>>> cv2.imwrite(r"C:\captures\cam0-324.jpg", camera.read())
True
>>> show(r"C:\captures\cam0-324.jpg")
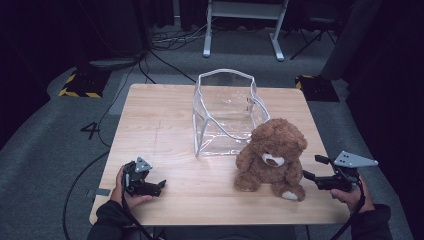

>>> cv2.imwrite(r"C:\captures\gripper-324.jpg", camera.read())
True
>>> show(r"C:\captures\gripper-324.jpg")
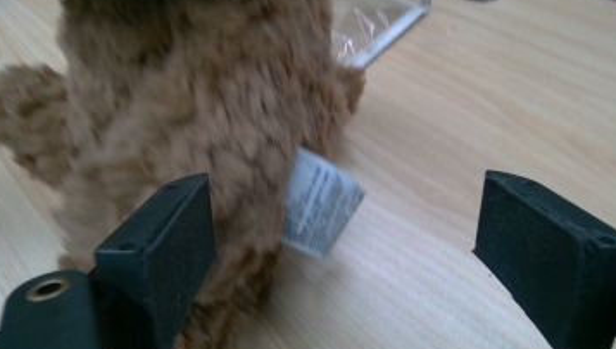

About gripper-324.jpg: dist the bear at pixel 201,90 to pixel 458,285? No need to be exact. About 0.16 metres apart.
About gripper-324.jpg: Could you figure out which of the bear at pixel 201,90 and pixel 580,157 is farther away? The farther one is pixel 580,157.
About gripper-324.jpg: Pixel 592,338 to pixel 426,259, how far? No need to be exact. Approximately 0.14 metres.
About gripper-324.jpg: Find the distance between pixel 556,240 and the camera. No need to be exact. Roughly 0.07 metres from the viewpoint.
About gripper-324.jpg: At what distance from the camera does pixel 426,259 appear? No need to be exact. 0.20 metres, roughly.
